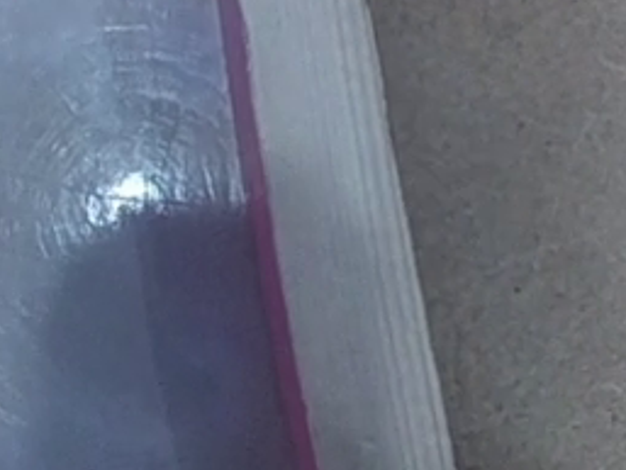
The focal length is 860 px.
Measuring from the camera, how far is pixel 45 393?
0.099 meters

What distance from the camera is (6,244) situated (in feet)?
0.327

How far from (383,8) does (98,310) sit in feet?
0.171

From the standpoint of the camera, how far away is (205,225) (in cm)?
10.4

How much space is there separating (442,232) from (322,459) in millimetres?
32

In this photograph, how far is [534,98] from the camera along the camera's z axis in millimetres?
111

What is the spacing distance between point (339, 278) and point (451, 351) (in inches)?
0.74

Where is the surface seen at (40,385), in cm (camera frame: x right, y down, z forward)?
(-3.3, 1.8, 9.9)

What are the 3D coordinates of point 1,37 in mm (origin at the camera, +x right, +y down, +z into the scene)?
(-39, -24, 101)

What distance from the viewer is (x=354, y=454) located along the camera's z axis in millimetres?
92

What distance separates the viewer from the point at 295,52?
0.100m

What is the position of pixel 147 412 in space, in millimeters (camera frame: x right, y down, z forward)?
(-20, 21, 101)

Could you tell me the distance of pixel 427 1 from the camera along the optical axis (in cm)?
11.0

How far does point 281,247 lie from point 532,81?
4.2cm

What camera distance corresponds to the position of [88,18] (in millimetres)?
103

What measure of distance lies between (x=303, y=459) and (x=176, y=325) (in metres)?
0.022

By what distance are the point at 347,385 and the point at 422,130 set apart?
0.034 m

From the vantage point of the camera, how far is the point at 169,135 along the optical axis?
0.104 metres
